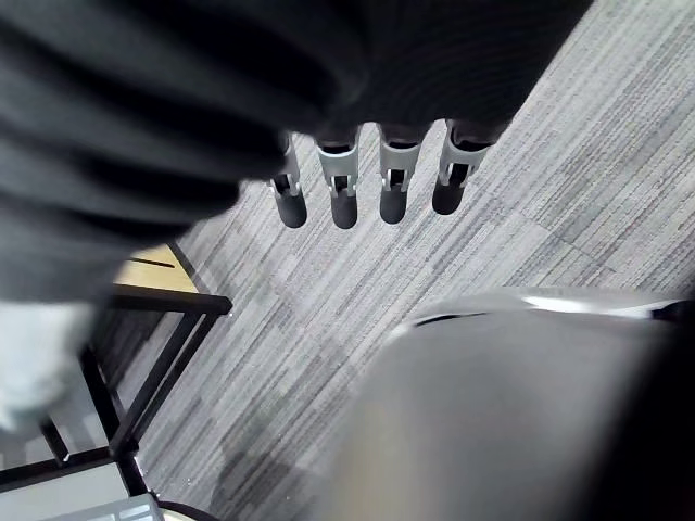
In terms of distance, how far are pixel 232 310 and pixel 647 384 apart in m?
0.868

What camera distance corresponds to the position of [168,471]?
941mm

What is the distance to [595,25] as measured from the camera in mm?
549

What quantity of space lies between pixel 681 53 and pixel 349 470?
2.499 ft

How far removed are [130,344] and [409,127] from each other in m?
1.345

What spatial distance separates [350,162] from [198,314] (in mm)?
840

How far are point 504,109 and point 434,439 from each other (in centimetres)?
13.4

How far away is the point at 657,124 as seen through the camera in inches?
19.65

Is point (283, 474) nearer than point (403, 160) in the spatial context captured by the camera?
No

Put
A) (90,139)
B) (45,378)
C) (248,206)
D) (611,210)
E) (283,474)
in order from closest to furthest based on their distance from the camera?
(90,139) < (45,378) < (611,210) < (283,474) < (248,206)

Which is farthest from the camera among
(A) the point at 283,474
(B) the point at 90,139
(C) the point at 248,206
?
(C) the point at 248,206

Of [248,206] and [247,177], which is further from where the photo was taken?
[248,206]

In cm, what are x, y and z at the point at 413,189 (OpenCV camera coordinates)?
(15.3, -17.3, 67.7)

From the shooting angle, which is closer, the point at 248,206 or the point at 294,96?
the point at 294,96

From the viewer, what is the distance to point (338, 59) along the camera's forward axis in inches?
2.37

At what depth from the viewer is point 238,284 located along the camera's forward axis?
0.893 metres

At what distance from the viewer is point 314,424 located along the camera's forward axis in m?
0.727

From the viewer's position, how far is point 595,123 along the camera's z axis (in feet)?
1.770

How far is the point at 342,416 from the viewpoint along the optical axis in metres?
0.698

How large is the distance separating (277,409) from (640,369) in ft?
2.481

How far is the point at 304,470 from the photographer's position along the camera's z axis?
0.727 metres

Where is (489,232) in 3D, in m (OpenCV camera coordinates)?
(0.272, -0.073, 0.595)

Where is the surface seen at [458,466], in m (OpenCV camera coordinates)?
(0.050, 0.080, 0.136)
